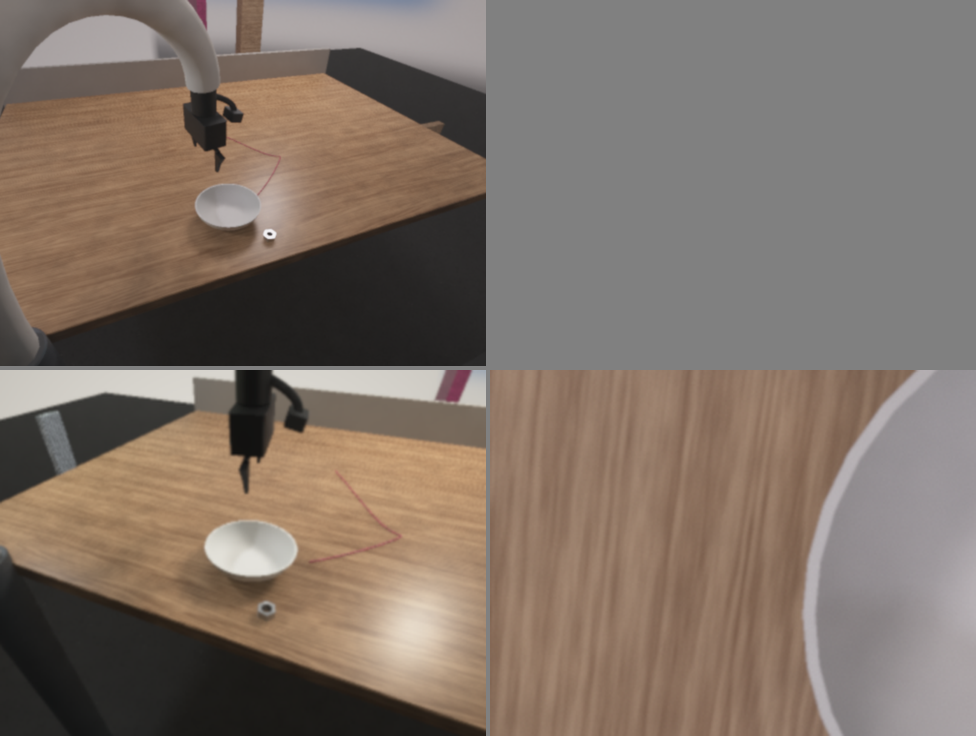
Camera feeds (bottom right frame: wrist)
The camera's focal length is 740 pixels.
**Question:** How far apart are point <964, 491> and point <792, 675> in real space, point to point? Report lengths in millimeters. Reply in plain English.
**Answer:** My estimate is 78 mm.

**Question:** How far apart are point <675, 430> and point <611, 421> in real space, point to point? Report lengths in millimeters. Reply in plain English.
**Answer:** My estimate is 19 mm.

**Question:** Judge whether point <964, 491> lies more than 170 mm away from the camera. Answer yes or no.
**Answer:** Yes.

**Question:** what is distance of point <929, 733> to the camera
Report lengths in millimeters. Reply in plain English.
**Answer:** Around 212 mm.

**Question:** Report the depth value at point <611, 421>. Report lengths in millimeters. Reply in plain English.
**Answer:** Estimated at 229 mm.

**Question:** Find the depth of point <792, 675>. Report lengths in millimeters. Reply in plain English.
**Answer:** Somewhere near 233 mm.

